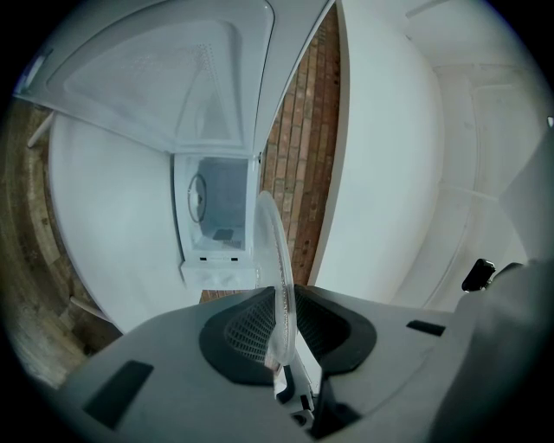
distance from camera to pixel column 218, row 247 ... 38.6 centimeters.
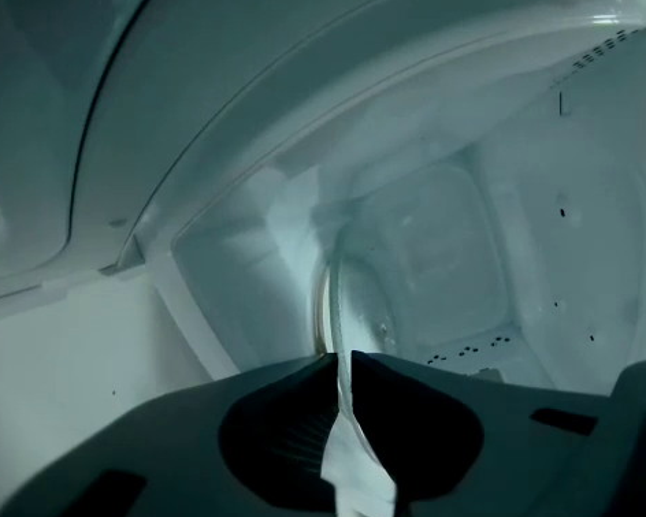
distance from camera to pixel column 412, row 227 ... 25.7 centimeters.
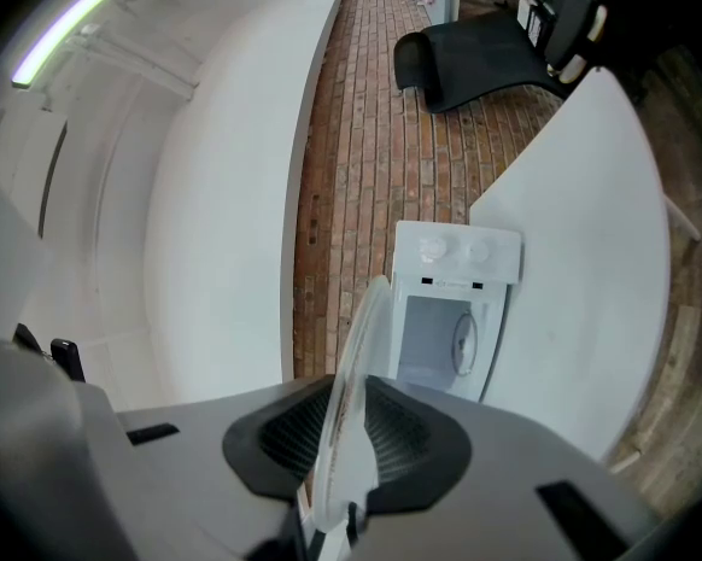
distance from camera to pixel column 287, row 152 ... 63.1 centimeters.
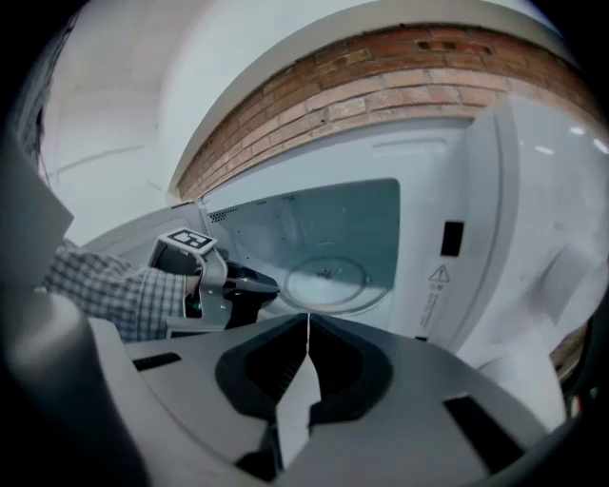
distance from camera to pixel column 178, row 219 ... 19.1 centimeters.
